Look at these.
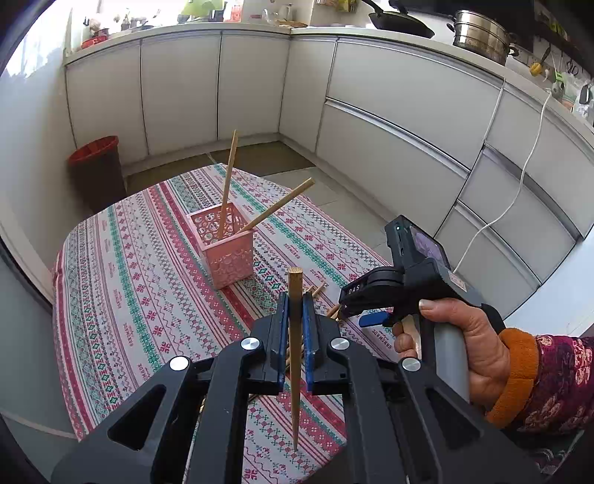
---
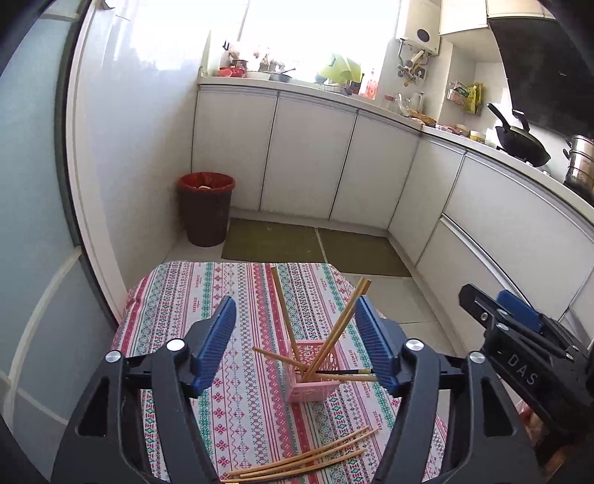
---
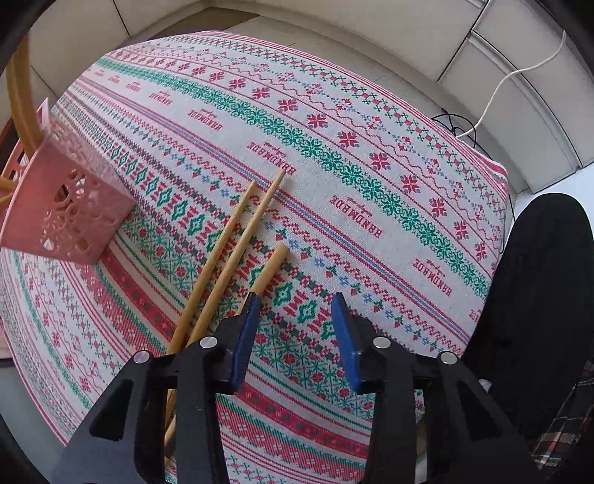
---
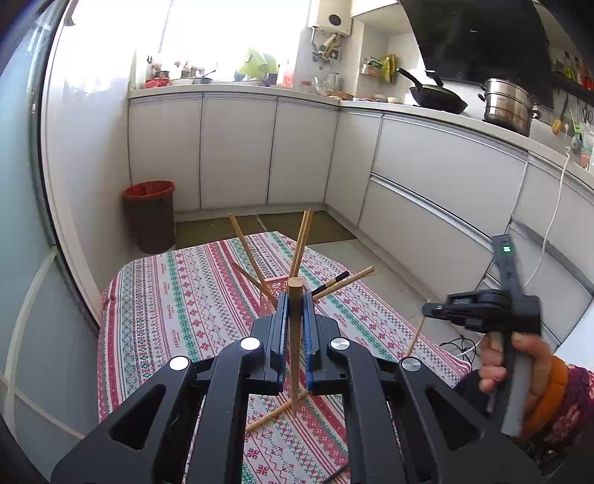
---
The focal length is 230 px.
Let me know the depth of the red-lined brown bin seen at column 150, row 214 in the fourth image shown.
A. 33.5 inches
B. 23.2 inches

A.

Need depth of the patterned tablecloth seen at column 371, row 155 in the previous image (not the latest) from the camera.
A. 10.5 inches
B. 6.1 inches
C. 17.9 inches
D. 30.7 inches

B.

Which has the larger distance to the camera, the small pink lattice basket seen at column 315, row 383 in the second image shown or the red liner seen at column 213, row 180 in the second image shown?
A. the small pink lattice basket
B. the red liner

B.

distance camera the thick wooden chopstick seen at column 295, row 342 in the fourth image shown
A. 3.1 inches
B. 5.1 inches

B.

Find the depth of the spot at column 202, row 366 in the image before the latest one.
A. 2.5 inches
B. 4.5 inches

A.

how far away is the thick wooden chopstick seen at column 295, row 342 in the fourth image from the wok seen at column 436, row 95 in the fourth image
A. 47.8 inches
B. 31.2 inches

A.

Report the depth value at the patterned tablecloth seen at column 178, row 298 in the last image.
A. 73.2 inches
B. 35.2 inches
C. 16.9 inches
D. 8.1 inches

C.

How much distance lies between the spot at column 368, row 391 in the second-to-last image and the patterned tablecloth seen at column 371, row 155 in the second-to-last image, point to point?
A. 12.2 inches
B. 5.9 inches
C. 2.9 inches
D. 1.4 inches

B.

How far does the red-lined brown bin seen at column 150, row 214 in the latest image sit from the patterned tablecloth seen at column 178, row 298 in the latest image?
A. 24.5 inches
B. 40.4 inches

A.

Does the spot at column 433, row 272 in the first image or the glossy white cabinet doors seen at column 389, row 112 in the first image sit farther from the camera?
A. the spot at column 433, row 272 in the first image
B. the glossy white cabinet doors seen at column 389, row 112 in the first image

B.

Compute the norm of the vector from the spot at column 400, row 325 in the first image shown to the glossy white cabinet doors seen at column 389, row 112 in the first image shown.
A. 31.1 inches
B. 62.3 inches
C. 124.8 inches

A.

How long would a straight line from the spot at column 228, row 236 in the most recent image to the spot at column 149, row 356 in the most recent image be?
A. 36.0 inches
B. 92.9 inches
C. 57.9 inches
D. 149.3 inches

A.

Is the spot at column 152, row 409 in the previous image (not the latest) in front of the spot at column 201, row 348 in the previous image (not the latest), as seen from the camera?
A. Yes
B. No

A.

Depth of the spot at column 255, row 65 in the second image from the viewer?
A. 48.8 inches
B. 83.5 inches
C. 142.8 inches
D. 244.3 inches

A.

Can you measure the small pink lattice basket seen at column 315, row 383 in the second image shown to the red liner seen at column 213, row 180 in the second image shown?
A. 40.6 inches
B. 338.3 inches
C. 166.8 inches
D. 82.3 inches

A.

